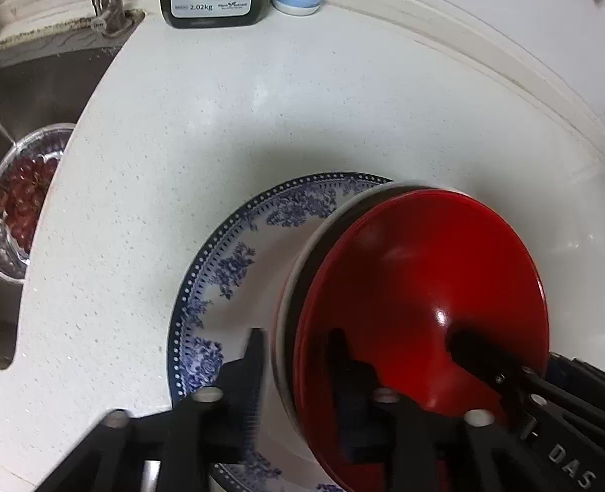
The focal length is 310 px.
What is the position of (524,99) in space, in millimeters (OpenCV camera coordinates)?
(338, -227, 339)

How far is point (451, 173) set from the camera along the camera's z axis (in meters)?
0.244

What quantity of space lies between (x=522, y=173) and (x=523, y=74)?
8.38 inches

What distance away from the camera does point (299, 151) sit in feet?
0.706

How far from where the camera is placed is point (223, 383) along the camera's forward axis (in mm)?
82

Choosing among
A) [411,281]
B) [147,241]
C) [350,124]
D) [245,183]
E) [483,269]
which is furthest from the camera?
[350,124]

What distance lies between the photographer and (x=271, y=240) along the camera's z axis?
165 mm

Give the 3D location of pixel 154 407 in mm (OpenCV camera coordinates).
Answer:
(-87, 94, 147)

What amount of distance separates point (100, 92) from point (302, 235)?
21.6 cm

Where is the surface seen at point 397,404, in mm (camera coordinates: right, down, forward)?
(25, 41, 70)

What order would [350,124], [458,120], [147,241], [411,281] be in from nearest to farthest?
[411,281] → [147,241] → [350,124] → [458,120]

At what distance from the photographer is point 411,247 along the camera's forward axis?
139mm

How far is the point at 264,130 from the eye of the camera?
0.215m

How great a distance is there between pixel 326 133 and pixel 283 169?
0.049 metres

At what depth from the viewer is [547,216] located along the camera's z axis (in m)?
0.268

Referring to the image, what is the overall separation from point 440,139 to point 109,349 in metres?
0.310

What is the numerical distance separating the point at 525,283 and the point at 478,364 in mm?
43

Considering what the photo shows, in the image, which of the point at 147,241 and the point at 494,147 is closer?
the point at 147,241

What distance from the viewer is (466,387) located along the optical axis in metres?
0.131

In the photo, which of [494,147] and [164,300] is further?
[494,147]

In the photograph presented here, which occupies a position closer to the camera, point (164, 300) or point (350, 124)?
point (164, 300)

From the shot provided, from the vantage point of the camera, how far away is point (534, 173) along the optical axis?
284 millimetres

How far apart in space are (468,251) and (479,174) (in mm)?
169
